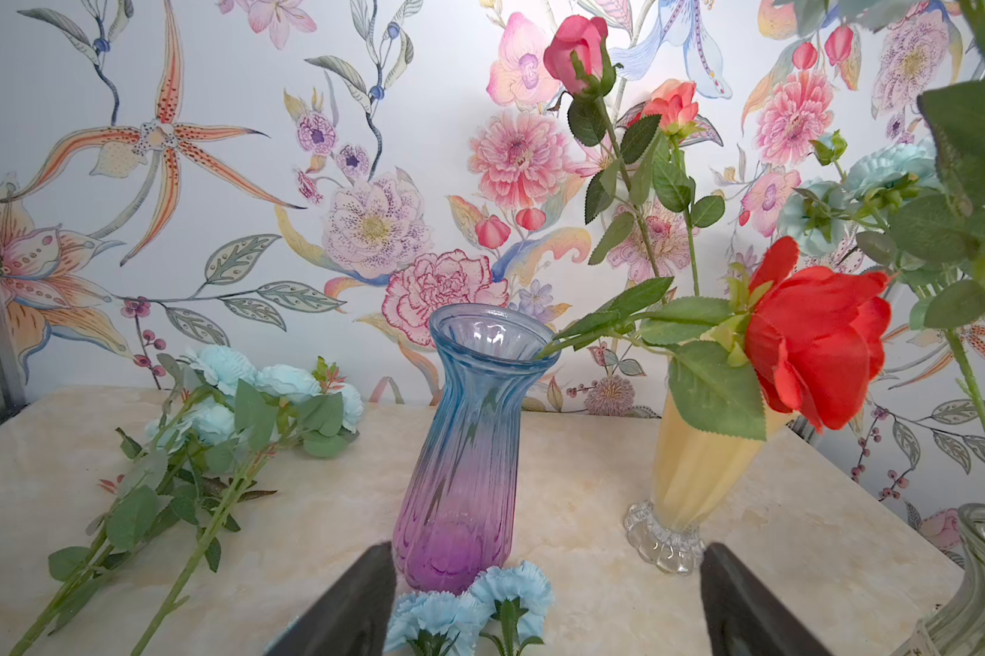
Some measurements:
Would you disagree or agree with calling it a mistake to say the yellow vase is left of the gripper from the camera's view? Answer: Agree.
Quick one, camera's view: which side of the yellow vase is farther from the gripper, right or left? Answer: Right.
